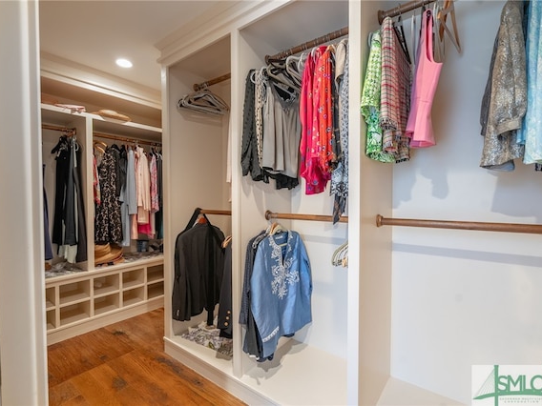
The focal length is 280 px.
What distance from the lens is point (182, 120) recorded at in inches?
84.8

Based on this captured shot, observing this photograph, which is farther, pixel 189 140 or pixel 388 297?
pixel 189 140

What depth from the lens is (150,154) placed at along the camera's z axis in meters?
2.95

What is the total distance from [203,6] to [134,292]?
8.88ft

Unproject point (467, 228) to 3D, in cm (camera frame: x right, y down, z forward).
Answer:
(81, 10, 118)

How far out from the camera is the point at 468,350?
4.68 feet

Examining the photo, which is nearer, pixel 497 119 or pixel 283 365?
pixel 497 119

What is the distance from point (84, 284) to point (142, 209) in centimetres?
86

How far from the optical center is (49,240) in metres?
1.86

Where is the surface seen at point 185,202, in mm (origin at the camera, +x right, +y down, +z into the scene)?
(-681, -4, 2202)

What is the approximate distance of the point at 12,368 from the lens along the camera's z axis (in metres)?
0.46

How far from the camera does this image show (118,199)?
2.69 m

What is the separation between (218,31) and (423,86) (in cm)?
122

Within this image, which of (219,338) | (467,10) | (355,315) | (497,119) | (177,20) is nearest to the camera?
(497,119)

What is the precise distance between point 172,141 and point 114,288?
159 centimetres

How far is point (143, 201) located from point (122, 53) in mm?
1302

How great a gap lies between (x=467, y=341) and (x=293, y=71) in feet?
5.47

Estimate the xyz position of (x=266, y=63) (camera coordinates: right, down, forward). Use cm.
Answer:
(-3, -88, 175)

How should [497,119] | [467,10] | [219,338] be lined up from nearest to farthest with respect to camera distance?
[497,119] → [467,10] → [219,338]

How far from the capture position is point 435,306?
150 centimetres

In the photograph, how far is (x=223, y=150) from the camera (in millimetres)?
2500

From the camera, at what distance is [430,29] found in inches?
44.7

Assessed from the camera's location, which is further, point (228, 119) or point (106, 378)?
point (228, 119)
